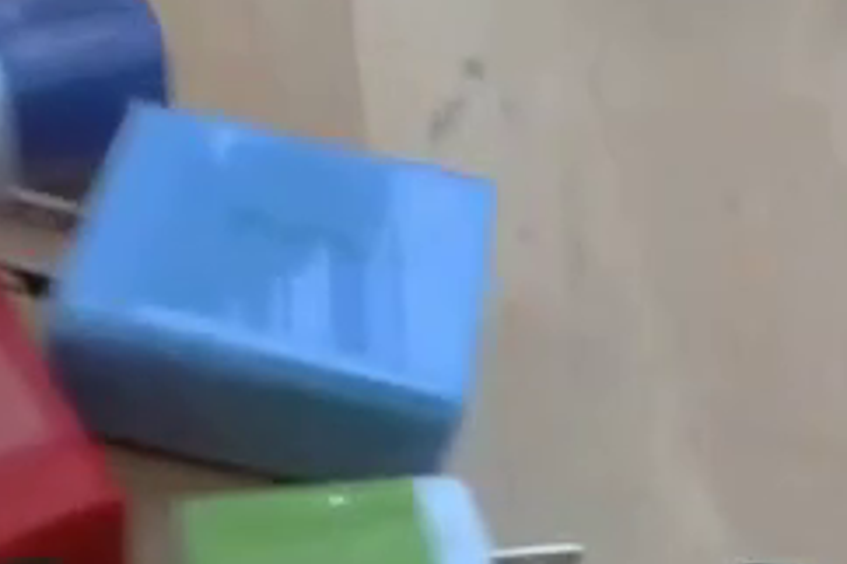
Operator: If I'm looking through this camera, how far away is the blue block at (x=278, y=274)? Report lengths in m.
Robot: 0.149m
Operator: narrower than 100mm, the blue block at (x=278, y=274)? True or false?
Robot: True
